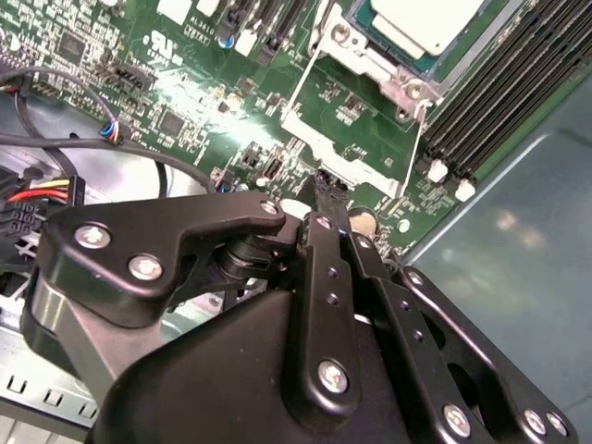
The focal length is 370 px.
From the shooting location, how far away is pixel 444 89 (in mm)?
183

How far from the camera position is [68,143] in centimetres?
18.8

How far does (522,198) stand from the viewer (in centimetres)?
18.1

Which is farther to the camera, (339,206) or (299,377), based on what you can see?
(339,206)

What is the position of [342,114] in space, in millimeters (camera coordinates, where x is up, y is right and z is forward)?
(56, 25, 193)

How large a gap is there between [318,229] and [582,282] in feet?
0.34

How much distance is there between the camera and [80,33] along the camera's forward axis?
0.18 m

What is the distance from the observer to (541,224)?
163 millimetres

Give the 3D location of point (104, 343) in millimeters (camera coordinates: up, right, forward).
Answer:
(-21, -33, 63)

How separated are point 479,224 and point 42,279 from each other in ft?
0.65

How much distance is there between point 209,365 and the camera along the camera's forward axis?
2.43 inches

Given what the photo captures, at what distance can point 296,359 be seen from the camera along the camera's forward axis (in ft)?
0.21

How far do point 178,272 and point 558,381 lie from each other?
0.13 meters

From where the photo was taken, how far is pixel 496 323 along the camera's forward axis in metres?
0.16

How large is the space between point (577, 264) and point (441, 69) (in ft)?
0.35

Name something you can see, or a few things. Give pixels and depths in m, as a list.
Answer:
- cpu [421, 18]: 0.162 m

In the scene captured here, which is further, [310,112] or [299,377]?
[310,112]

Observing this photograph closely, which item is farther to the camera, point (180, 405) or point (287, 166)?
point (287, 166)
